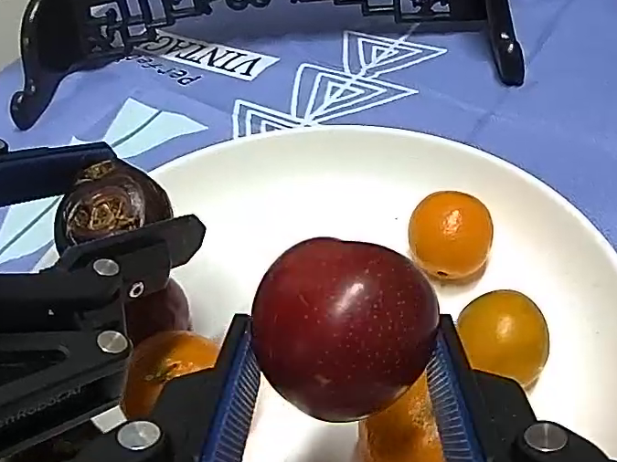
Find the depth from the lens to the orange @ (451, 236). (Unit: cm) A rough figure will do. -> About 22 centimetres.
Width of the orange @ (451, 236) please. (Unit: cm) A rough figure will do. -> Best guess: 3 centimetres.
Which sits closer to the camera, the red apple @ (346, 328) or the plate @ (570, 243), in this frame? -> The red apple is closer.
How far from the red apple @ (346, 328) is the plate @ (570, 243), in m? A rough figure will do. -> Close to 0.15 metres.
